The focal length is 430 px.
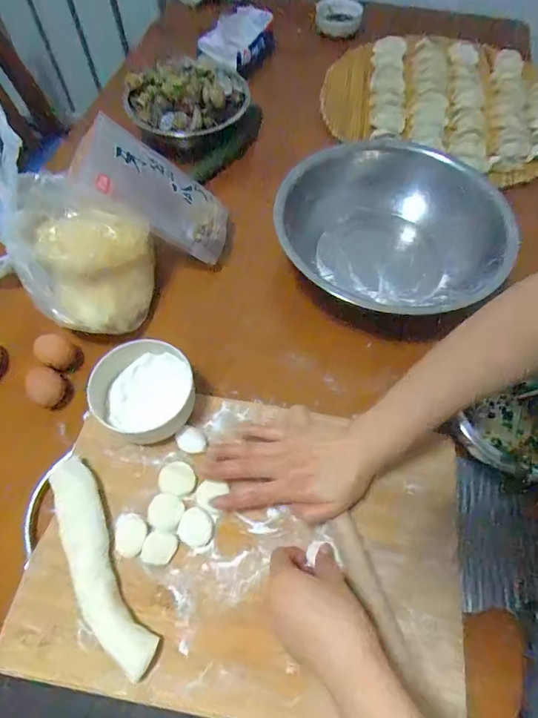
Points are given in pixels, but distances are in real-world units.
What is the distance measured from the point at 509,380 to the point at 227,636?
0.347 m

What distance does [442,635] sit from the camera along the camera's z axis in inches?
15.98

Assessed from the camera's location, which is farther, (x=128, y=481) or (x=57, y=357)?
(x=57, y=357)

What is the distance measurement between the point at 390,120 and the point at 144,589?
798 millimetres

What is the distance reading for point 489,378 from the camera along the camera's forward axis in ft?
1.283

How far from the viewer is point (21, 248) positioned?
0.492m

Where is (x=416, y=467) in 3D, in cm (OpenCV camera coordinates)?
(15.7, 11.5, 46.1)

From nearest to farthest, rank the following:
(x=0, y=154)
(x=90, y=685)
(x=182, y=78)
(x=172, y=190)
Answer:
(x=90, y=685) → (x=0, y=154) → (x=172, y=190) → (x=182, y=78)

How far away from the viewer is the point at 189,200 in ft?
1.916

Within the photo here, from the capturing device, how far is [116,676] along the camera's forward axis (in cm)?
38.1

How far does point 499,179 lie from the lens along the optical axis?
2.320ft

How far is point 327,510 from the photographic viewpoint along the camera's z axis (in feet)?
1.384

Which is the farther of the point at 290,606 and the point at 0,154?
the point at 0,154

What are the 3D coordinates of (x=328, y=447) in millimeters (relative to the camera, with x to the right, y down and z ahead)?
(61, 91, 444)

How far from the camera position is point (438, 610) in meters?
0.417

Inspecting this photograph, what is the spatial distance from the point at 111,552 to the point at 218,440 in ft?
0.489

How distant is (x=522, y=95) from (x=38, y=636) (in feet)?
3.344

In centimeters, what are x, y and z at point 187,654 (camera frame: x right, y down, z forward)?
(-7.3, 26.7, 39.2)

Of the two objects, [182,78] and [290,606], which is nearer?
[290,606]

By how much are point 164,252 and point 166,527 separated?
0.337 m

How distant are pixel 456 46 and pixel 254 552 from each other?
88.5 centimetres

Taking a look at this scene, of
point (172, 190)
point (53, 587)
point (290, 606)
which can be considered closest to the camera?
point (290, 606)

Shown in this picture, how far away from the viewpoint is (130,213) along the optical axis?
541 mm
